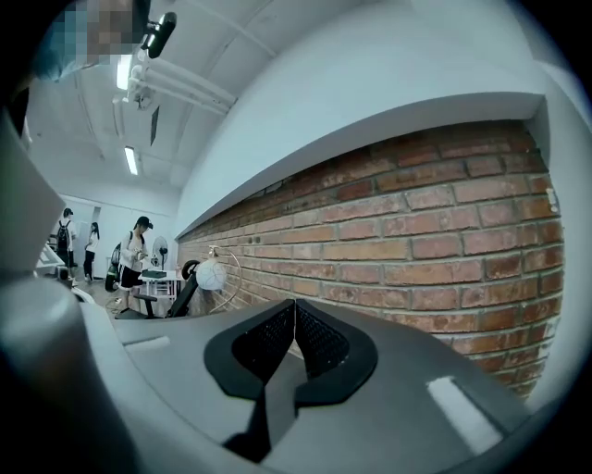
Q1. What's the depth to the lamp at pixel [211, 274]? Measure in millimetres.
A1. About 496 mm.

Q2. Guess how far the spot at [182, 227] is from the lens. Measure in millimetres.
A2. The spot at [182, 227] sits about 1892 mm away.

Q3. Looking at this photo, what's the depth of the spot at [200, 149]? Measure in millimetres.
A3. Looks like 2245 mm.

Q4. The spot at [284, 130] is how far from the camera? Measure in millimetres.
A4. Somewhere near 417 mm.

